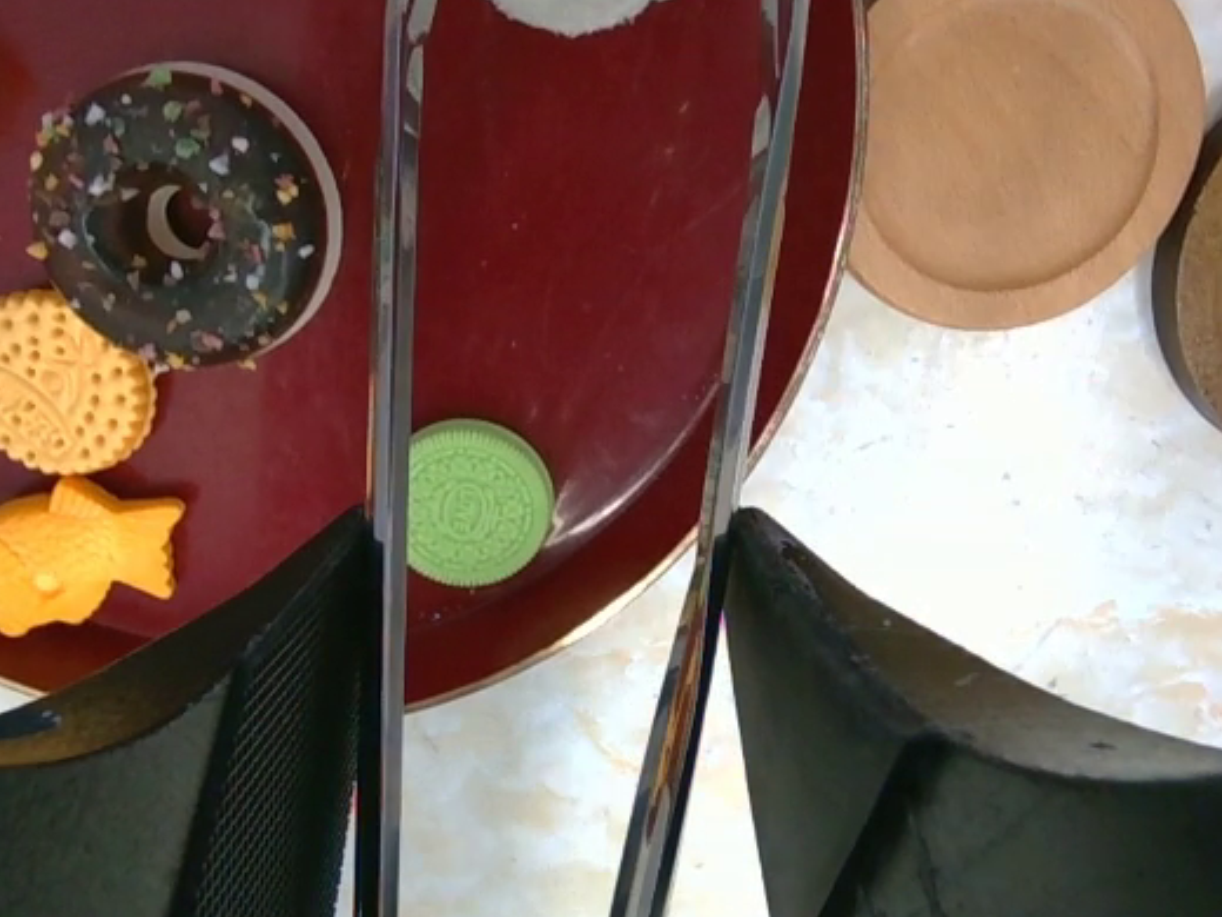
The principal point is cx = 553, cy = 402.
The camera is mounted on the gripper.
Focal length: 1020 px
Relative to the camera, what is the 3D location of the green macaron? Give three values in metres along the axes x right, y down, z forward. (-0.018, 0.024, 0.259)
